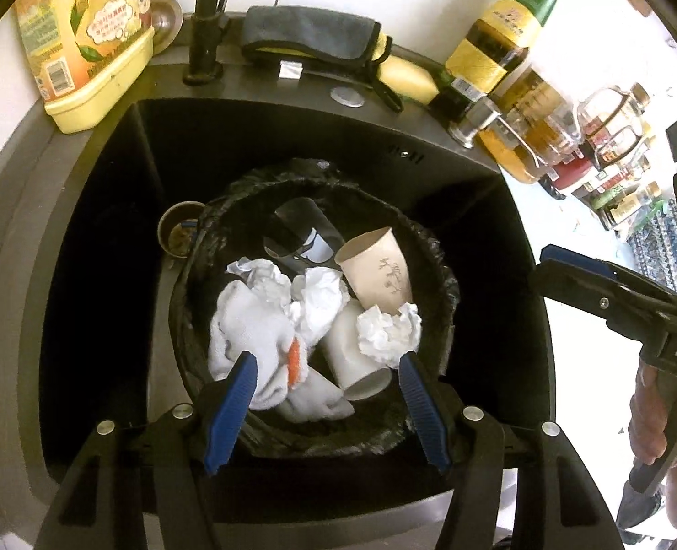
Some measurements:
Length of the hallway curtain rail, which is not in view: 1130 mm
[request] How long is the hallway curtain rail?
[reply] It's 1130 mm long.
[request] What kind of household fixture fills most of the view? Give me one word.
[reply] Sink
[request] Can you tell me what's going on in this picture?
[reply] A gripper is held over a lined bin containing paper cups, crumpled tissues and pale fabric items, with bottles and cleaning supplies nearby.
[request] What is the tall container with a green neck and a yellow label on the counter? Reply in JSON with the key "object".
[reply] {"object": "bottle"}
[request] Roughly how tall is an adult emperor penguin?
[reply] An adult emperor penguin stands a little over 1 metre tall.
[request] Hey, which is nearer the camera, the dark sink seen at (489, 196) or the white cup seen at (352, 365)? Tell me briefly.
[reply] The white cup is nearer.
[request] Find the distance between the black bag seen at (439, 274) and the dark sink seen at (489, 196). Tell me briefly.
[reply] ~13.5 centimetres
